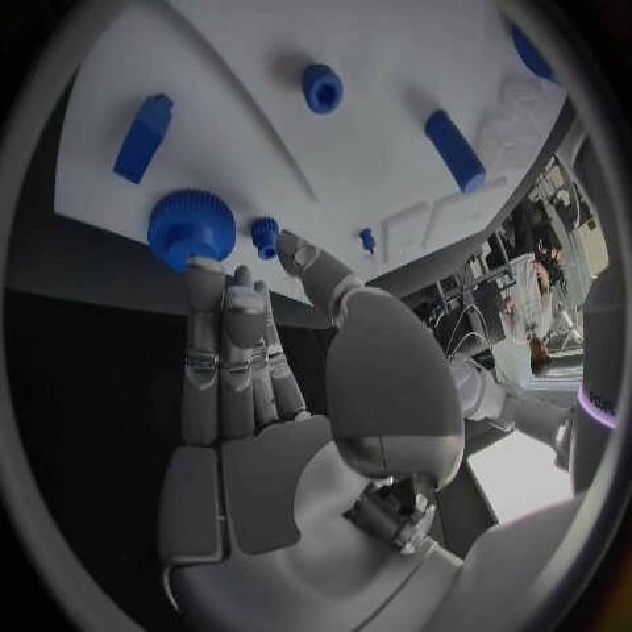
- Do you have the blue knob in sight? Return JSON.
- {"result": true}
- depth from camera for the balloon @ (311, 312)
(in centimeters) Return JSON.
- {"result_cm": null}
- hey which is further back, the spot at pixel (327, 186) or the spot at pixel (207, 149)
Return JSON.
- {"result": "spot at pixel (327, 186)"}
- please estimate depth for the spot at pixel (237, 211)
(in centimeters) Return JSON.
- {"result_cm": 11}
